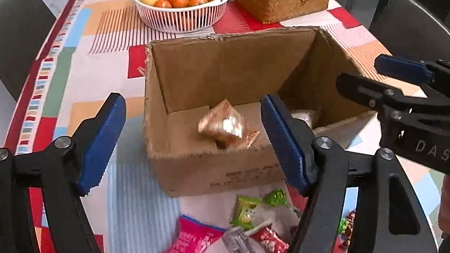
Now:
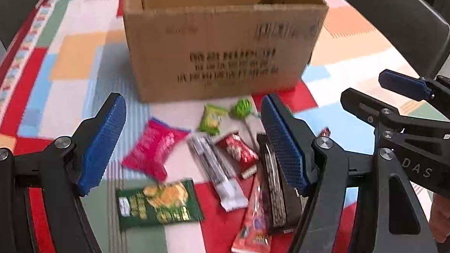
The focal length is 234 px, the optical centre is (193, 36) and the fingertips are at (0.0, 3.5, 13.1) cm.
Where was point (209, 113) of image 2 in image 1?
[243, 207]
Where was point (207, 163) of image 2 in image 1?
out of view
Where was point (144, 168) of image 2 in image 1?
out of view
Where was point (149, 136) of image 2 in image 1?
[183, 241]
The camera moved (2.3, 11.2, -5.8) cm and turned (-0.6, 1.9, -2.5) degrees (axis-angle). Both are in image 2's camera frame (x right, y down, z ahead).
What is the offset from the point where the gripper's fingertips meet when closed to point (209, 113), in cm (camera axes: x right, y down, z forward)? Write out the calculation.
Same point in image 1: (243, 207)
Lens distortion: too large to triangulate
Depth ≈ 28.8 cm
Right of the camera ≈ 2.1 cm
Down from the camera ≈ 9.8 cm
From the fingertips = (right, down, depth) − fingertips = (2.1, 9.8, 28.8) − (0.0, 3.5, 13.1) = (2.1, 6.3, 15.7) cm
If I closed now, would that point be between the fingertips? no
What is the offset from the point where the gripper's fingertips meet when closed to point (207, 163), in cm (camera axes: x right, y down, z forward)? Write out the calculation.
Same point in image 1: out of view, so can't triangulate
Depth ≈ 23.3 cm
Right of the camera ≈ 1.6 cm
Down from the camera ≈ 14.3 cm
From the fingertips = (right, down, depth) − fingertips = (1.6, 14.3, 23.3) − (0.0, 3.5, 13.1) = (1.6, 10.8, 10.2) cm
If I closed now, would that point be between the fingertips? no
